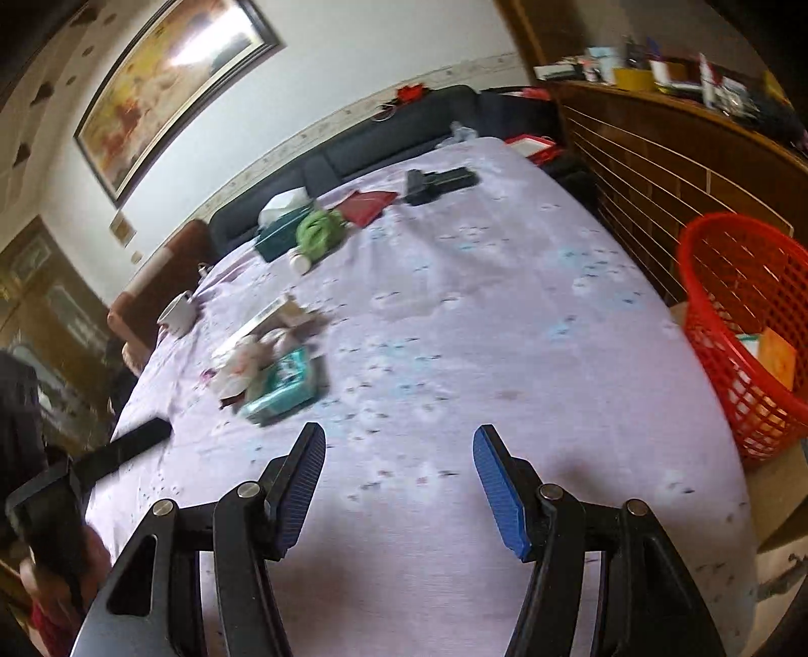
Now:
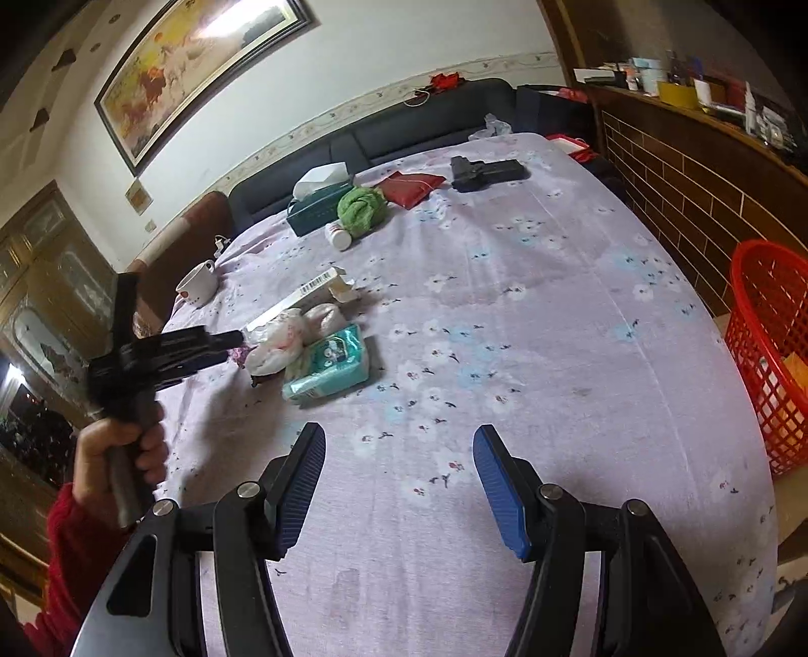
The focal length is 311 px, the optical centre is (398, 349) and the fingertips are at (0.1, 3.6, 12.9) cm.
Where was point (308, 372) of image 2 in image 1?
[262, 393]
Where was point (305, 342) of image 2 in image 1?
[261, 366]
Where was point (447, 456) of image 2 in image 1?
[378, 464]
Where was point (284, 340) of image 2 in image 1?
[239, 365]
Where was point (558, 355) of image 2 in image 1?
[488, 359]
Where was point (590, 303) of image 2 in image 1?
[525, 304]
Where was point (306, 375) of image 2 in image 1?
[260, 396]
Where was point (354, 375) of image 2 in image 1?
[300, 393]
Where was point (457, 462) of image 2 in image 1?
[387, 469]
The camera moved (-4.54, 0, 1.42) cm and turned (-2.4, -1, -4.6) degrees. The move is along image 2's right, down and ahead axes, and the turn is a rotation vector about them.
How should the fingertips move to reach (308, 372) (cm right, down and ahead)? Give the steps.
Match in image 1: (262, 393)
Lens distortion: too large to triangulate
Depth ≈ 25.2 cm
Right of the camera ≈ -7.5 cm
Down from the camera ≈ 1.9 cm
From the fingertips = (right, down, depth) − fingertips = (-7.5, 1.9, 25.2) − (0.1, 3.6, 12.9) = (-7.6, -1.7, 12.3) cm
Is that point where the fingertips would close? no
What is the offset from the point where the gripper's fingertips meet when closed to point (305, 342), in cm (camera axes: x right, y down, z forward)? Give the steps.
Match in image 1: (261, 366)
Lens distortion: too large to triangulate
Depth ≈ 27.2 cm
Right of the camera ≈ -8.3 cm
Down from the camera ≈ -0.6 cm
From the fingertips = (right, down, depth) − fingertips = (-8.3, -0.6, 27.2) − (0.1, 3.6, 12.9) = (-8.4, -4.2, 14.3) cm
Is that point where the fingertips would close? no
